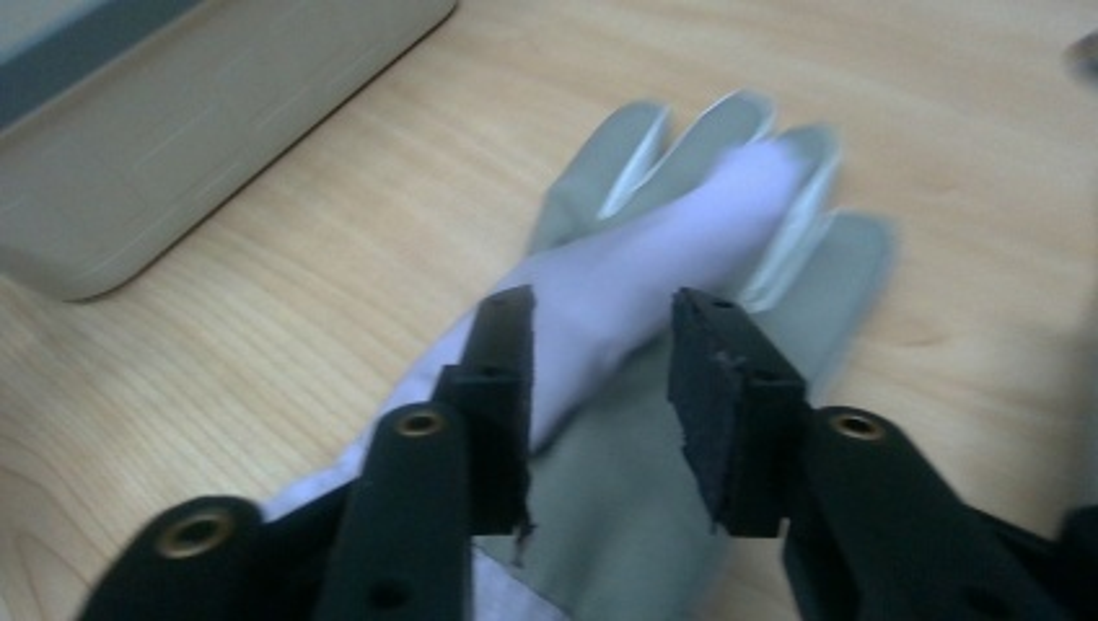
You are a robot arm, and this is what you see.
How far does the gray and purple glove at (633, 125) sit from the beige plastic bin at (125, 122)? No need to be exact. Around 0.18 metres.
